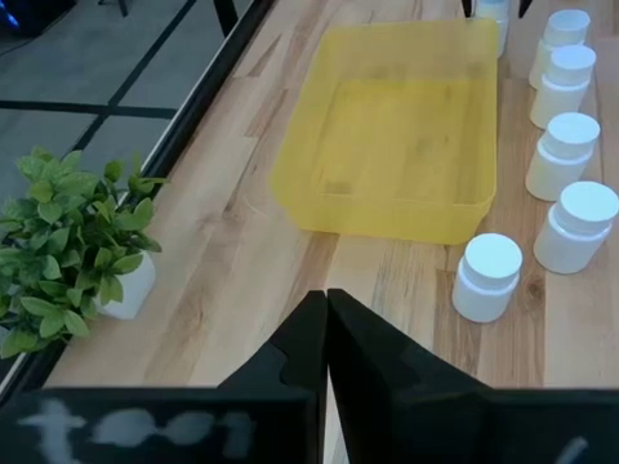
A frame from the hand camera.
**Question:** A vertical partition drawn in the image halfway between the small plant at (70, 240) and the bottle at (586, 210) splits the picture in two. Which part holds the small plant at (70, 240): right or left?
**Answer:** left

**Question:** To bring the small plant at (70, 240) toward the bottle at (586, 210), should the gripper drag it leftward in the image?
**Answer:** no

